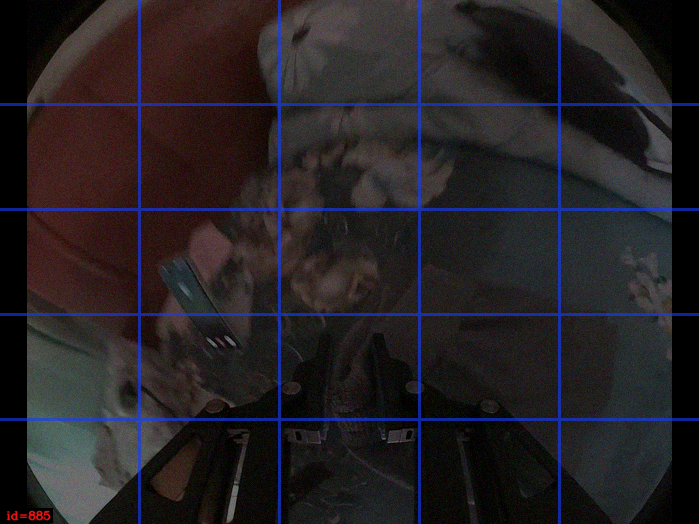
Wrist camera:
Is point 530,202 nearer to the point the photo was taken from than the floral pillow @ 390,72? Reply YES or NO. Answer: YES
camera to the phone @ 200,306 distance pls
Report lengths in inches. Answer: It's about 11.5 inches away.
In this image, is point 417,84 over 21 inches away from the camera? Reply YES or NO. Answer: NO
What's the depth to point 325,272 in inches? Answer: Maybe 13.3 inches.
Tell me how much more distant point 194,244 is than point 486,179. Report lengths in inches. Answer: Point 194,244 is 6.9 inches farther back.
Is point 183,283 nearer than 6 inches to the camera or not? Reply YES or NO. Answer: NO
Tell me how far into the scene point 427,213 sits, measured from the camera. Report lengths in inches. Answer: 11.9 inches or so.
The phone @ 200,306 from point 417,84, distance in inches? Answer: About 17.3 inches, straight-line.
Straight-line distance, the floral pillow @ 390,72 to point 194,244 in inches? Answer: They're about 19.2 inches apart.
